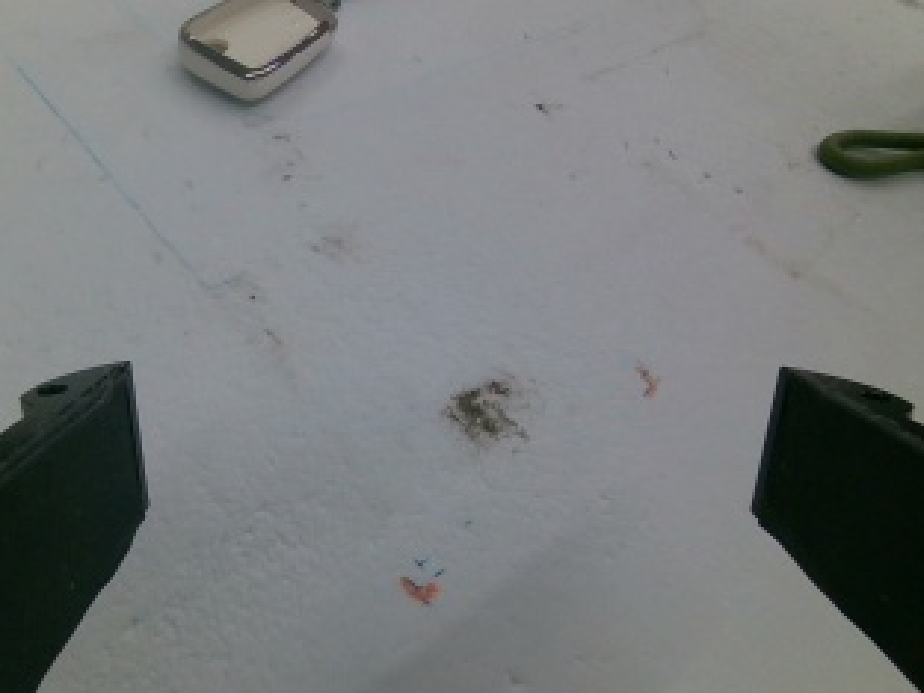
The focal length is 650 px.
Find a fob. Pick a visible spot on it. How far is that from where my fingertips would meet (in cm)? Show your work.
Where the fingertips would meet: at (440, 398), depth ~ 11.4 cm
Fob: at (253, 42), depth ~ 25.0 cm
Ahead = object depth - fingertip depth = 25.0 - 11.4 = 13.6 cm
Right of the fingertips ~ -6.1 cm
Down from the fingertips ~ -13.0 cm
Distance = sqrt(ahead**2 + right**2 + down**2) = sqrt(13.6**2 + (-6.1)**2 + (-13.0)**2) = 19.8 cm
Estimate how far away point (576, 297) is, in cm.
21.6
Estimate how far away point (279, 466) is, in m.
0.17
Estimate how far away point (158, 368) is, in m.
0.18
